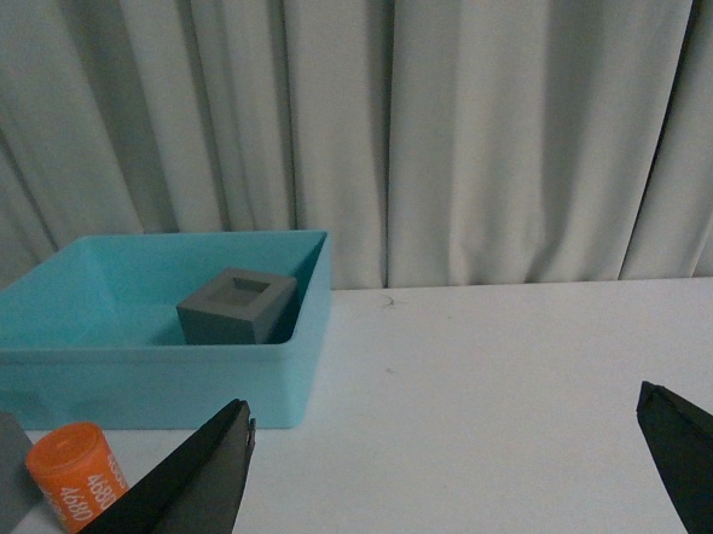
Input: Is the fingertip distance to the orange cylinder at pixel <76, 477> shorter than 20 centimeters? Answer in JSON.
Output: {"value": false}
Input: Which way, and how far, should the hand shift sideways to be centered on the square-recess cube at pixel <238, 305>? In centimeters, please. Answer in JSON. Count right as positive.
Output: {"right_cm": -16.2}
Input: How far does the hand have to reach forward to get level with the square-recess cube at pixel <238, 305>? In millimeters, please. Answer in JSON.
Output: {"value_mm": 349}
